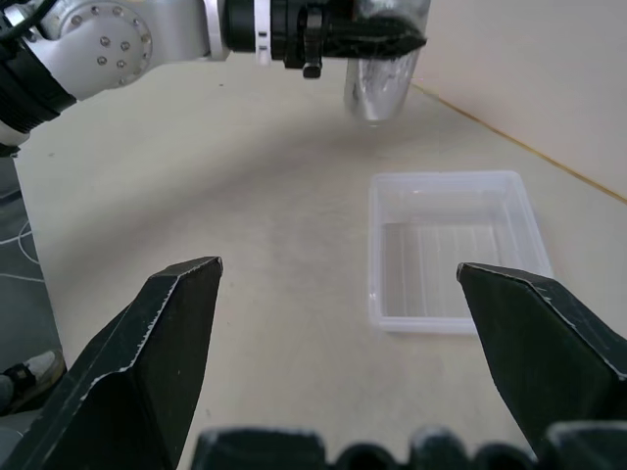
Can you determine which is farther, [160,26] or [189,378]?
[160,26]

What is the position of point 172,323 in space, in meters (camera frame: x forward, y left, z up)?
(0.070, 0.025, -0.016)

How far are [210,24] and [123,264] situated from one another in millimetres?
191

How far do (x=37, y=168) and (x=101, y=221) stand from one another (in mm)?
127

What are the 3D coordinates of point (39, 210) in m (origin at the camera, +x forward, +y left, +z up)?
(0.359, 0.254, 0.024)

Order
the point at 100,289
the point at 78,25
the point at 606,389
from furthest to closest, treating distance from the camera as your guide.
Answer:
1. the point at 100,289
2. the point at 78,25
3. the point at 606,389

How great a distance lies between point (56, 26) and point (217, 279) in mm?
218

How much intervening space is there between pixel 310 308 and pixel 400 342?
0.062m

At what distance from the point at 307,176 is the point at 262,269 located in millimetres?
97

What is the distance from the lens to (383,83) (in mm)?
295

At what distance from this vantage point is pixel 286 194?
0.327m

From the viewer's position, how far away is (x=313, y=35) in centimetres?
24.8

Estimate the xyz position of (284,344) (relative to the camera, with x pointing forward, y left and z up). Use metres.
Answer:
(0.247, 0.016, -0.070)

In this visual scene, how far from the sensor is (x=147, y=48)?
9.85 inches

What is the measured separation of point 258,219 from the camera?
1.033 feet

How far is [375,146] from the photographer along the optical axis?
0.344 m

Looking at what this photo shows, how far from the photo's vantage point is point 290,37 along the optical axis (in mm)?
256

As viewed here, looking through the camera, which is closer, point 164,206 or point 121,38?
point 121,38

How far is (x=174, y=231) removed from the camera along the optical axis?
12.60 inches

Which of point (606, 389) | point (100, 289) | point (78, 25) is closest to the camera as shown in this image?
point (606, 389)

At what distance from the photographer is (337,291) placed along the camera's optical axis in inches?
10.48

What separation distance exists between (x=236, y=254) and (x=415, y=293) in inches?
5.32

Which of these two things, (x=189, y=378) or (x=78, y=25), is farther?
(x=78, y=25)
